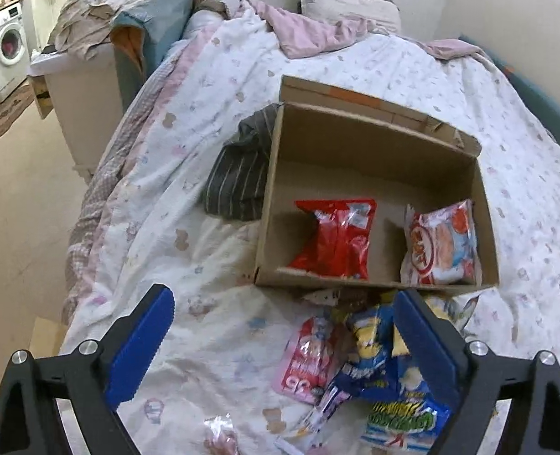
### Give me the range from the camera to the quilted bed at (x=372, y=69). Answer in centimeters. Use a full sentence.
Along the camera's viewing axis, the quilted bed at (x=372, y=69) is 68.5 cm out.

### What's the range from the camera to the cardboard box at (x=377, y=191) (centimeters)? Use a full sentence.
The camera is separated from the cardboard box at (x=377, y=191) by 38.4 cm.

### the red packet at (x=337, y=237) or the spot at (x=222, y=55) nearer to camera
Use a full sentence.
Comparing the red packet at (x=337, y=237) with the spot at (x=222, y=55), the nearer to the camera is the red packet at (x=337, y=237).

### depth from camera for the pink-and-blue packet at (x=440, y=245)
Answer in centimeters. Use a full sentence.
From where the picture was taken, the pink-and-blue packet at (x=440, y=245) is about 30.9 cm away.

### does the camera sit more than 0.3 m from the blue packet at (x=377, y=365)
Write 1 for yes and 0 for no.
0

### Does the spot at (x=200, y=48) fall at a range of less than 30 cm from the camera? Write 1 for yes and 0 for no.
0

